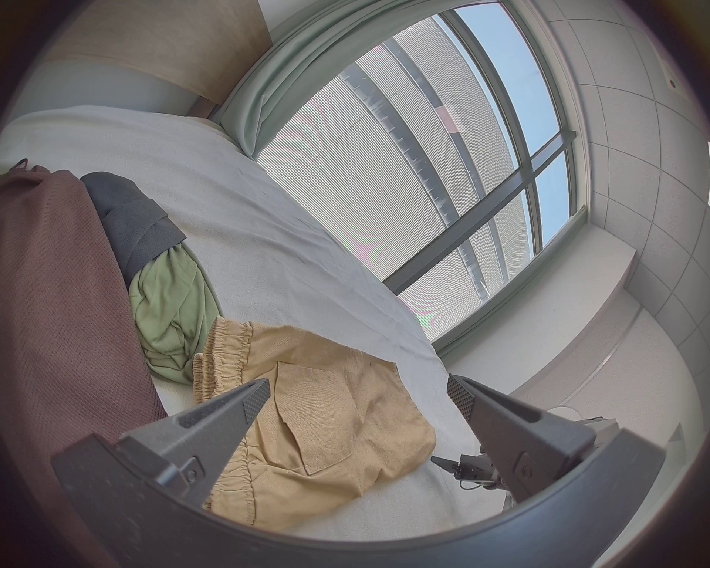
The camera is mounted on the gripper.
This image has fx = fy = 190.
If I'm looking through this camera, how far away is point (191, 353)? 13.2 centimeters.
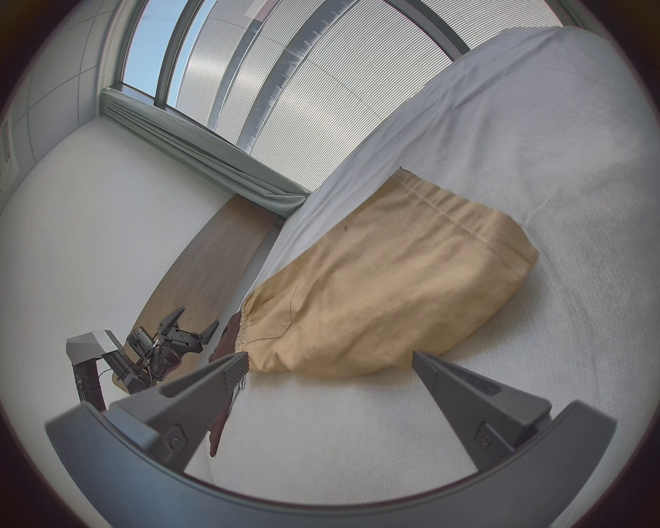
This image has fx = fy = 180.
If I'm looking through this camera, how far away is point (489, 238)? 7.5 centimeters.
